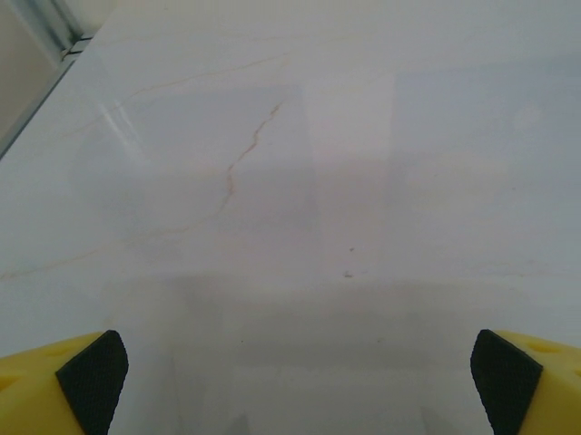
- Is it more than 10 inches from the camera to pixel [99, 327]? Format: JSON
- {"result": false}
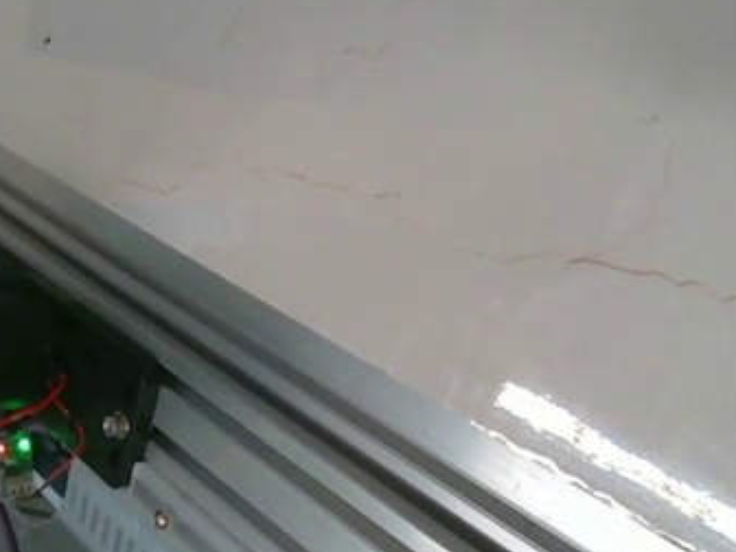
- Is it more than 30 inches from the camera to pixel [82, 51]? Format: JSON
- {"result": false}
